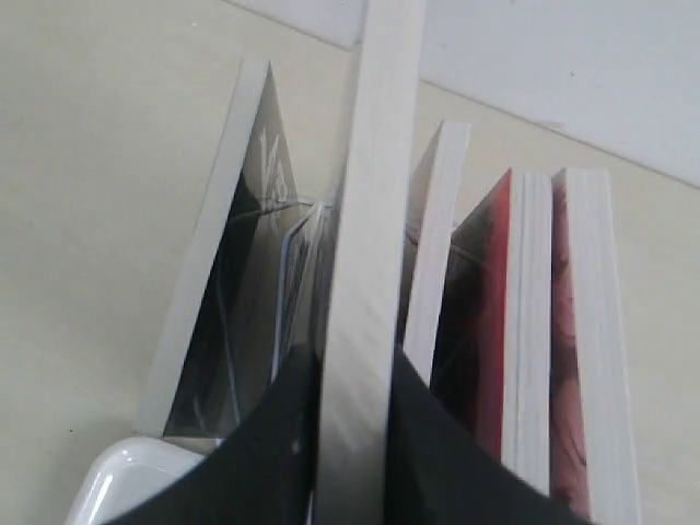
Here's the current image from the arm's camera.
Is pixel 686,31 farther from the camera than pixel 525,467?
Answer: Yes
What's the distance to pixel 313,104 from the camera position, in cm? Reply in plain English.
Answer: About 45.1cm from the camera.
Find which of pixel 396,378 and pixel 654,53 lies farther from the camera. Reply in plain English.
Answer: Pixel 654,53 lies farther out.
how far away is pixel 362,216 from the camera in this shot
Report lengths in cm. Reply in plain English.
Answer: 9.2cm.
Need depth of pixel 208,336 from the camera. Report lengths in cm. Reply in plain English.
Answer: It's 19.5cm away.
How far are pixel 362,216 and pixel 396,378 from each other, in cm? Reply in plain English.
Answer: Close to 3.2cm.
